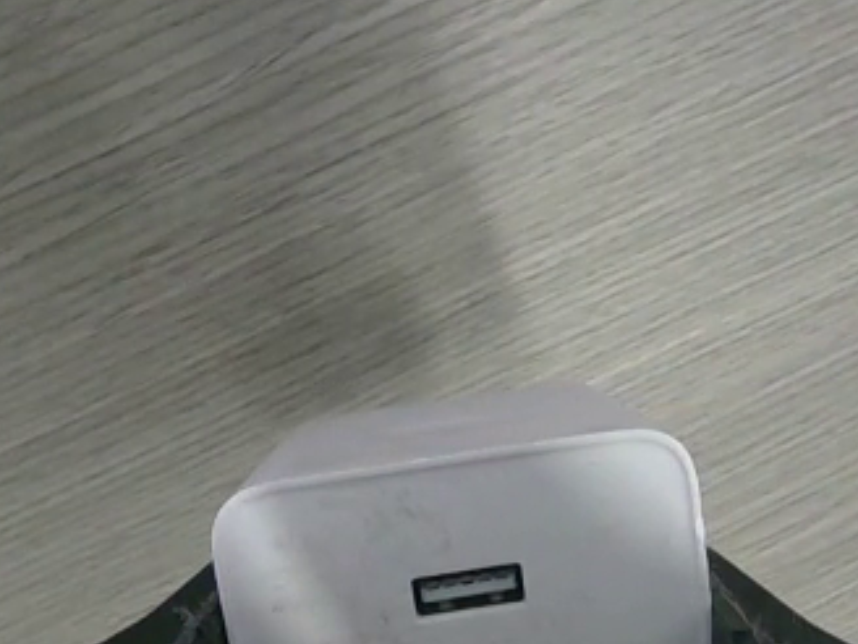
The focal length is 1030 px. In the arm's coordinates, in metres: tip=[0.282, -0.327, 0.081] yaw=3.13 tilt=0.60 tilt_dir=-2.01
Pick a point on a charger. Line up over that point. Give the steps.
Charger: pixel (469, 561)
Going straight down, the gripper lands at: (481, 555)
Offset right in the picture ≈ -0.011 m
Offset up in the picture ≈ 0.017 m
Picture right, in the arm's axes = (cos(yaw), sin(yaw)) = (cos(3.13), sin(3.13)) = (-1.000, 0.012)
Picture up, in the arm's axes = (-sin(yaw), cos(yaw)) = (-0.012, -1.000)
Move = offset right * picture right + offset up * picture up = -0.011 * (-1.000, 0.012) + 0.017 * (-0.012, -1.000) = (0.011, -0.017) m
Goal = tip + move = (0.282, -0.327) + (0.011, -0.017) = (0.293, -0.344) m
Length of the move = sqrt(0.011^2 + (-0.017)^2) = 0.02025 m
Lined up before the move (within 0.02 m)? 0.02025 >= 0.02, so no
